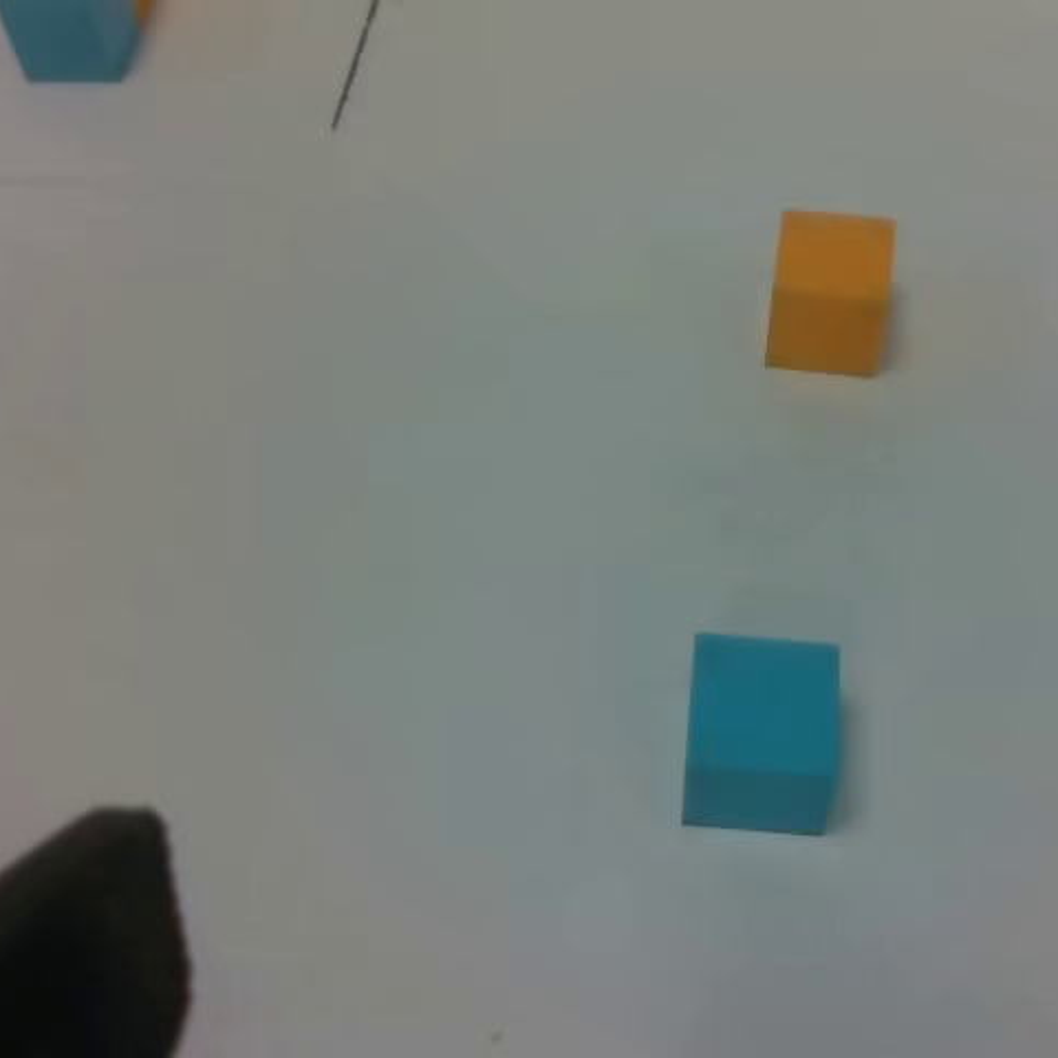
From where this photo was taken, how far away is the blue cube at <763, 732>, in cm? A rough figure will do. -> 36
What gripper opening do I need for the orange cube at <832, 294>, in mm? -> 40
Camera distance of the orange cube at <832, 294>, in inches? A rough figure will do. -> 18
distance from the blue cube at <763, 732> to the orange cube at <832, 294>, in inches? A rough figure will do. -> 7
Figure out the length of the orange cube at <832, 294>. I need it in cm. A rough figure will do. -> 6
